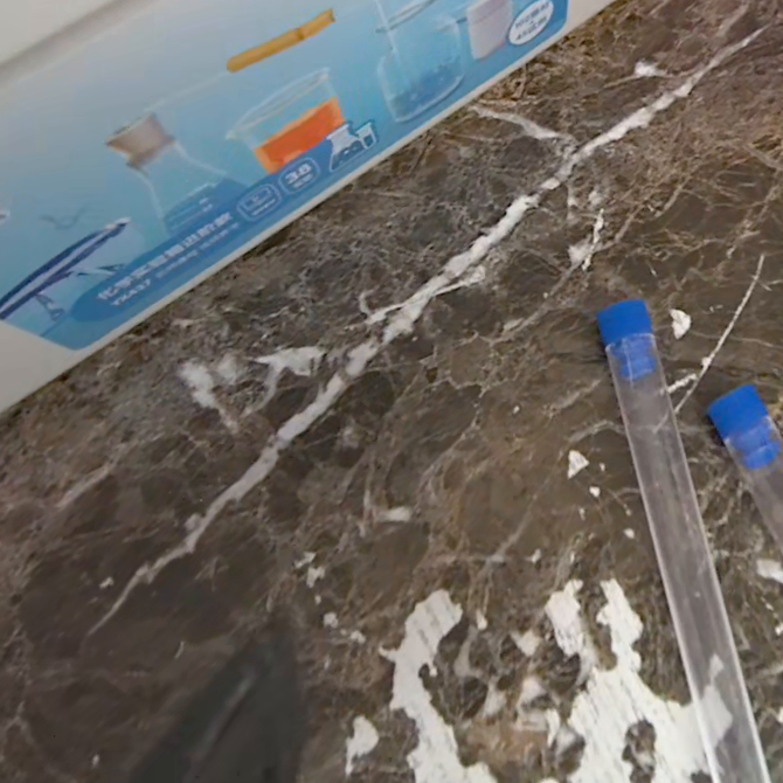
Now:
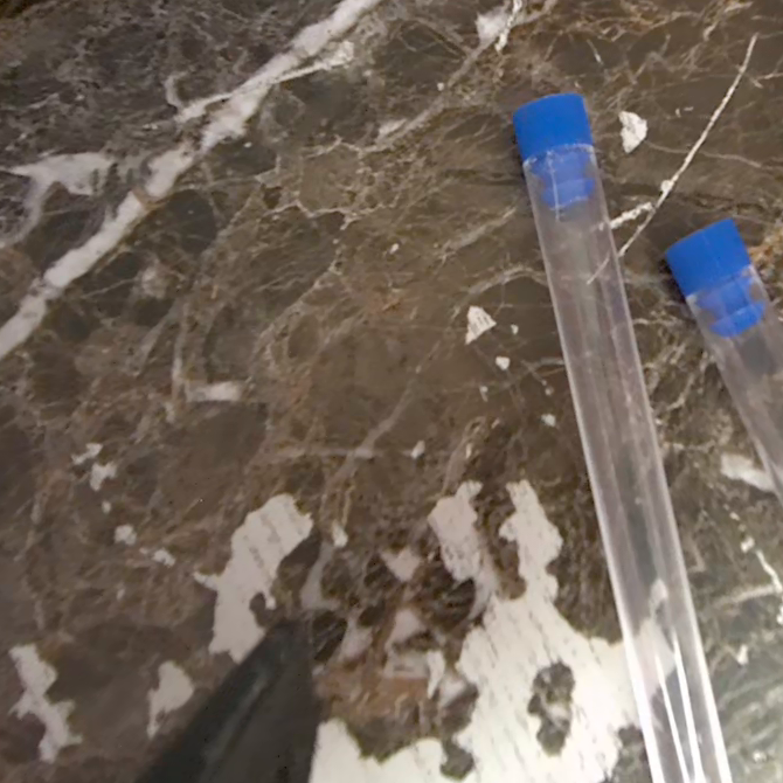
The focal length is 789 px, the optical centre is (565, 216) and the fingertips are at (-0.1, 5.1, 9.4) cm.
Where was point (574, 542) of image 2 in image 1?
[651, 626]
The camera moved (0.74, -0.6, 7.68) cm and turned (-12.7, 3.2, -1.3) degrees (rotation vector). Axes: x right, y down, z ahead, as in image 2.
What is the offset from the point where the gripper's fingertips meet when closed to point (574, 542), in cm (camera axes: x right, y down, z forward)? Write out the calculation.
Same point in image 1: (651, 626)
Lens distortion: small, but non-square pixels can throw off triangulation
Depth by eye ≈ 15.8 cm
Right of the camera ≈ 0.2 cm
Down from the camera ≈ 6.1 cm
From the fingertips = (right, down, depth) − fingertips = (0.2, 6.1, 15.8) − (-0.1, 5.1, 9.4) = (0.3, 1.0, 6.4) cm
Would closing now pinch that exact spot? no
